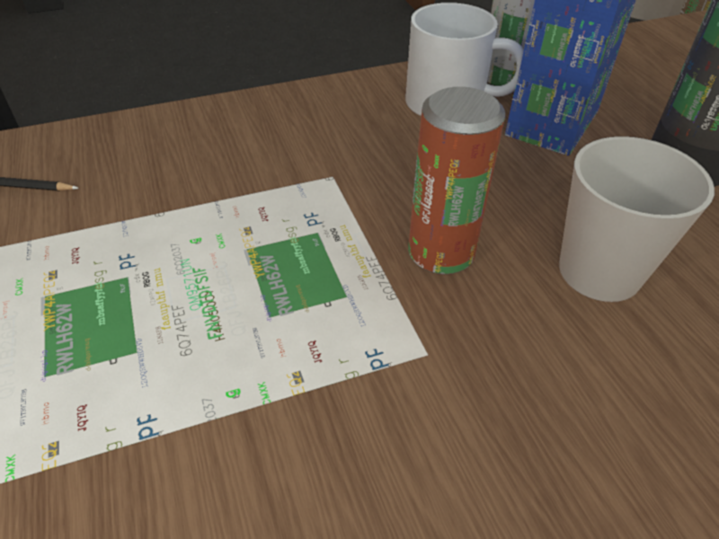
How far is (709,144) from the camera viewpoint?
1.651 feet

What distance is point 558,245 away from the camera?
0.480 meters

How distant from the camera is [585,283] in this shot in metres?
0.433

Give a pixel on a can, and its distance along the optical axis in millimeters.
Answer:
[453, 177], 385 millimeters

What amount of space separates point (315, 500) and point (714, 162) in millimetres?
441

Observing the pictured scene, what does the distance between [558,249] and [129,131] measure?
1.389ft

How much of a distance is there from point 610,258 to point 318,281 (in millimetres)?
209

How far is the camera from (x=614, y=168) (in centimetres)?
43.5

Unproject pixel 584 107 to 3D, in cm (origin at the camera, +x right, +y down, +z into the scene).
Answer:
(20.1, -14.5, 52.7)

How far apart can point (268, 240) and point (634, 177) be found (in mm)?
285

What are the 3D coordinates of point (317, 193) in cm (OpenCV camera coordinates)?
(-3.7, -6.7, 52.3)

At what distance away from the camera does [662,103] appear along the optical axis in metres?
0.634

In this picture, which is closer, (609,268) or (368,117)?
(609,268)

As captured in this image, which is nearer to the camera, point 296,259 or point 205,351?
point 205,351

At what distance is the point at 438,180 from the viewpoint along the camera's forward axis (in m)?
0.391

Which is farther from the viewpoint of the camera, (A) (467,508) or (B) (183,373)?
(B) (183,373)

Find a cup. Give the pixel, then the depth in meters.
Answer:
(618, 234), 0.383 meters

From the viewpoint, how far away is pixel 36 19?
245.4 centimetres

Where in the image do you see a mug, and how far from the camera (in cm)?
[454,56], 55.5 cm

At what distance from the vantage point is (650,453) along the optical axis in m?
0.356
